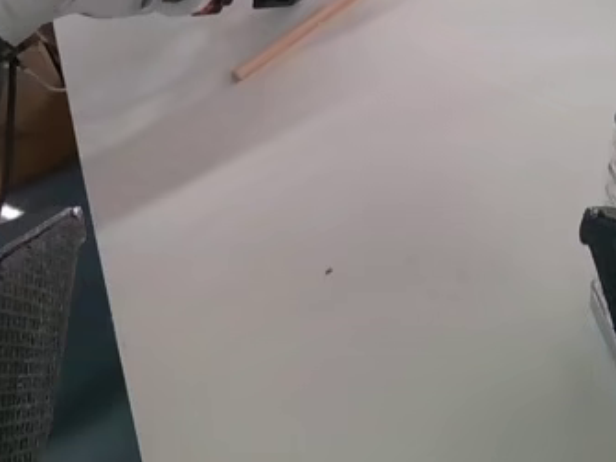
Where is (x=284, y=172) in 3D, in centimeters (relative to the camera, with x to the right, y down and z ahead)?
(-1.4, -3.4, 41.0)

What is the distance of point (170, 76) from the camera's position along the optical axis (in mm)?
493

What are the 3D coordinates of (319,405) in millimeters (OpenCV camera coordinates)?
(4, 71, 309)

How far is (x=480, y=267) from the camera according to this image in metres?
0.344

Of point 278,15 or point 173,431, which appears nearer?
point 173,431

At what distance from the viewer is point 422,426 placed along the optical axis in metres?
0.296

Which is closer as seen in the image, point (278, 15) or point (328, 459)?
point (328, 459)

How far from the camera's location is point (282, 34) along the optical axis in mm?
506

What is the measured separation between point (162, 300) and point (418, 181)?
146mm

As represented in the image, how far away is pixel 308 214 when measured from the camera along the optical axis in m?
0.385

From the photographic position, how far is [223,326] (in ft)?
1.128

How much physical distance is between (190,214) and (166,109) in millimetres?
102

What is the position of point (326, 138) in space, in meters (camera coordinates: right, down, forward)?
(0.010, -0.054, 0.424)

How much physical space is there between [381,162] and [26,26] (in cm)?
20.0

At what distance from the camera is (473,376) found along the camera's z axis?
30.8 centimetres

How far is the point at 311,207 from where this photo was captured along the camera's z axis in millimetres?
387

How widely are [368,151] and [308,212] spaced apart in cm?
5.4

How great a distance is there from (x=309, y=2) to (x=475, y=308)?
0.291 m

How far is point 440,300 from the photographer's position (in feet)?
1.099

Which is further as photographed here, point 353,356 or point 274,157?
point 274,157

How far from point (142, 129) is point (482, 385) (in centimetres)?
26.4
